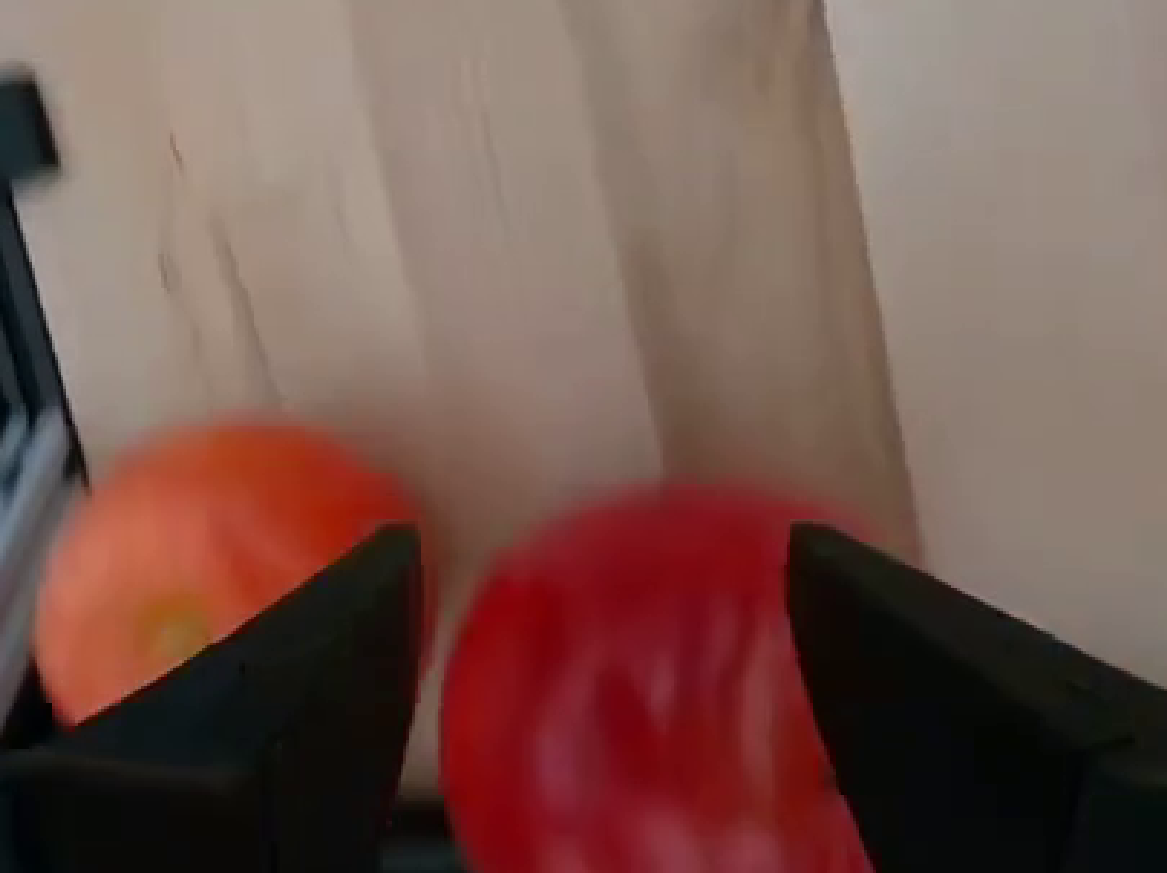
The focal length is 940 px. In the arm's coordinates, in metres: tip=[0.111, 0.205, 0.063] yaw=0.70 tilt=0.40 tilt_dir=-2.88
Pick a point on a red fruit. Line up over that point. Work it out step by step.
Red fruit: pixel (655, 695)
Spot straight below the gripper: (731, 422)
Offset right in the image ≈ 0.001 m
Offset up in the image ≈ -0.025 m
Image right, in the arm's axes = (cos(yaw), sin(yaw)) = (cos(0.70), sin(0.70)) = (0.765, 0.644)
Image up, in the arm's axes = (-sin(yaw), cos(yaw)) = (-0.644, 0.765)
Move = offset right · image right + offset up · image up = 0.001 · (0.765, 0.644) + (-0.025) · (-0.644, 0.765) = (0.017, -0.018) m
New position = tip + move = (0.111, 0.205) + (0.017, -0.018) = (0.128, 0.187) m
Length of the move = √(0.017² + (-0.018)²) = 0.025 m
Lined up already (within 0.02 m)? 0.025 ≥ 0.02, so no
